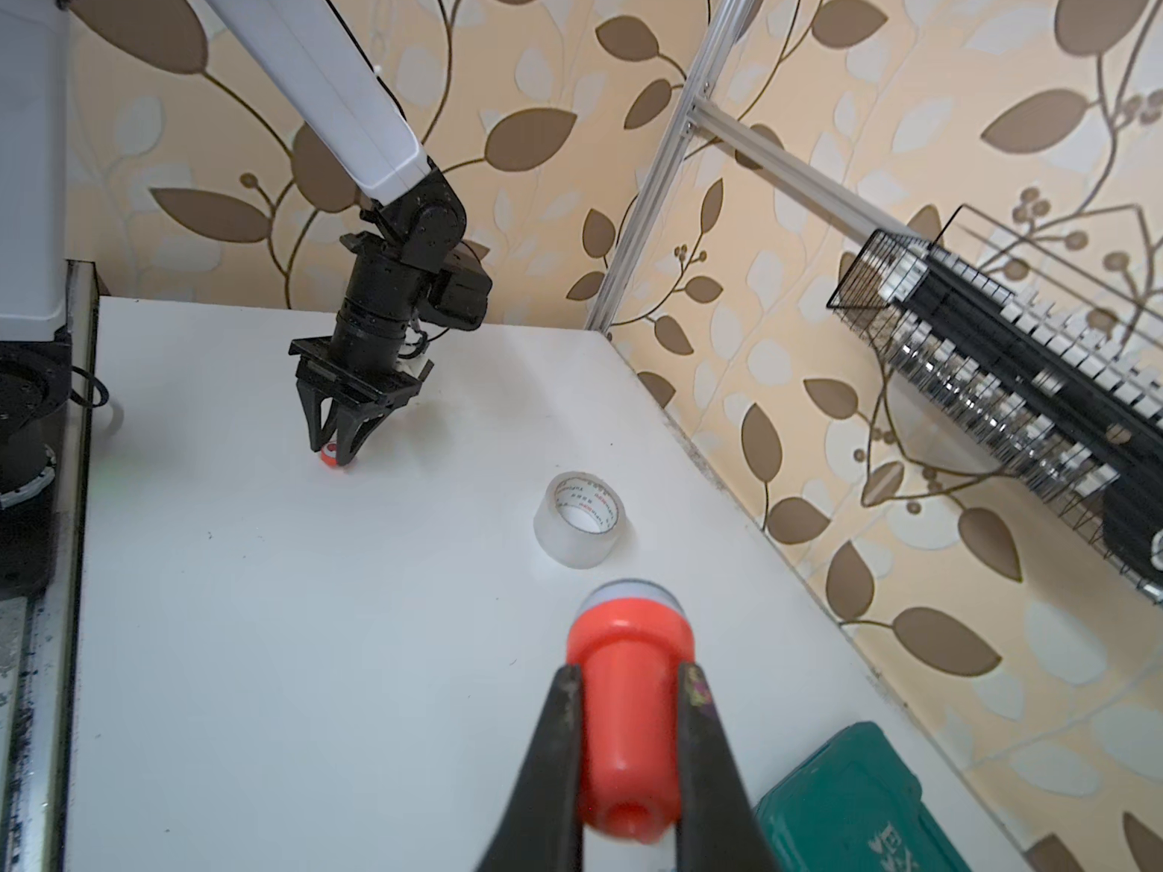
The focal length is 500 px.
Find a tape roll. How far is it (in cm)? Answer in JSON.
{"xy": [565, 538], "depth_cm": 55.5}
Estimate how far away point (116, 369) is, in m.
0.51
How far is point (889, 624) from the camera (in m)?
0.66
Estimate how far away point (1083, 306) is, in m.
0.50
